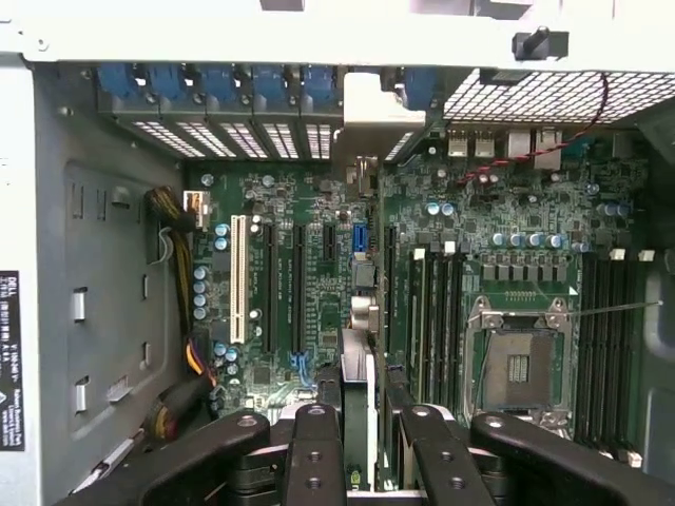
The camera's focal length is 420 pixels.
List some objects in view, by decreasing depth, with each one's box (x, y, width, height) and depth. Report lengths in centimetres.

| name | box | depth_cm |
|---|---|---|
| black RAM slot | [575, 254, 23, 190] | 29.6 |
| black RAM slot | [418, 252, 20, 151] | 29.2 |
| black RAM slot | [441, 255, 22, 159] | 29.1 |
| black RAM slot | [602, 261, 24, 187] | 29.1 |
| black RAM slot | [590, 260, 22, 190] | 29.1 |
| black RAM slot | [430, 256, 20, 149] | 29.0 |
| black RAM slot | [616, 261, 28, 189] | 29.0 |
| black RAM slot | [406, 254, 18, 148] | 28.8 |
| green computer motherboard | [189, 140, 459, 297] | 28.7 |
| black RAM slot | [384, 227, 14, 126] | 28.4 |
| black RAM slot | [291, 225, 15, 128] | 28.2 |
| black RAM slot | [262, 223, 16, 130] | 28.1 |
| black RAM slot | [323, 225, 15, 37] | 28.1 |
| white PCI slot | [230, 215, 19, 129] | 27.6 |
| blue plastic latch | [303, 65, 31, 40] | 16.7 |
| blue plastic latch | [404, 67, 33, 44] | 16.7 |
| blue plastic latch | [197, 64, 40, 38] | 16.6 |
| blue plastic latch | [252, 65, 34, 38] | 16.6 |
| blue plastic latch | [148, 63, 39, 37] | 16.5 |
| blue plastic latch | [97, 63, 42, 36] | 16.5 |

